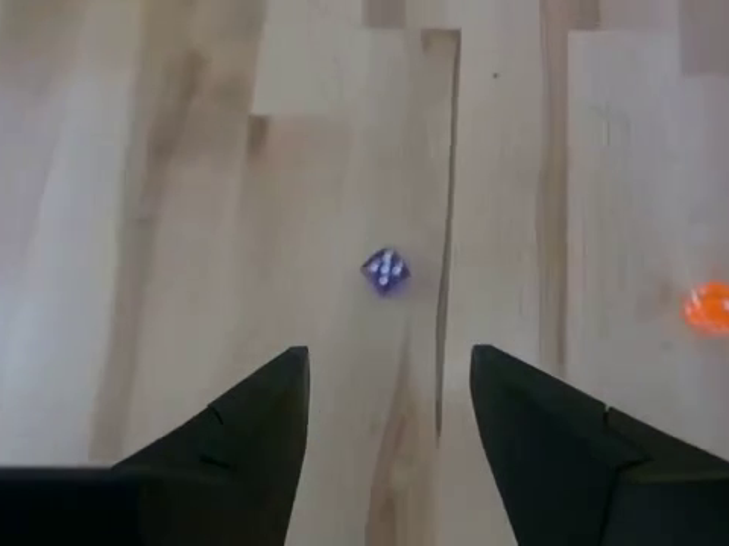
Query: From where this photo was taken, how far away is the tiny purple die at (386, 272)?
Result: 189mm
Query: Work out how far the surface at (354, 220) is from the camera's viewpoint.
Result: 195mm
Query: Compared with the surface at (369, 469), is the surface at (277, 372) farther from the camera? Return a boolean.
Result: False
